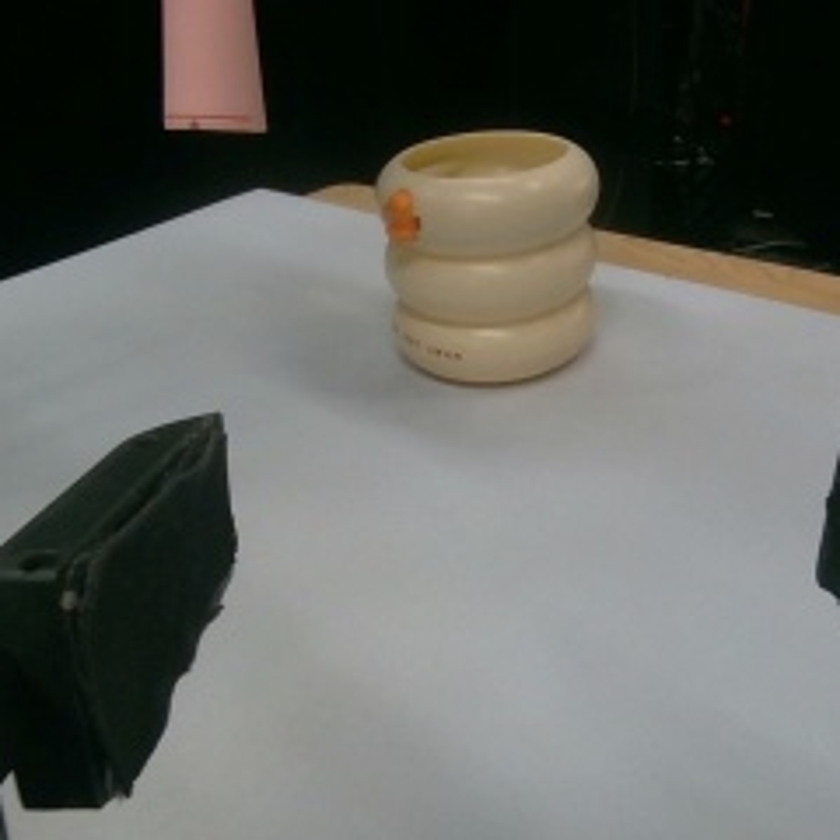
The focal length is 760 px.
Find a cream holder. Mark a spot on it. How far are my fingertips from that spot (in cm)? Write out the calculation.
Where the fingertips would meet: pixel (509, 477), depth ≈ 11.2 cm
Cream holder: pixel (491, 190), depth ≈ 31.7 cm
Forward = object depth - fingertip depth = 31.7 - 11.2 = 20.5 cm
Right of the fingertips ≈ 0.9 cm
Down from the fingertips ≈ -10.4 cm
Straight-line distance = sqrt(forward^2 + right^2 + down^2) = sqrt(20.5^2 + 0.9^2 + (-10.4)^2) = 23.0 cm
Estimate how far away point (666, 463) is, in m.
0.309
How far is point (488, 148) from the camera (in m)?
0.384
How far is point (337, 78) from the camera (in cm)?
130.1
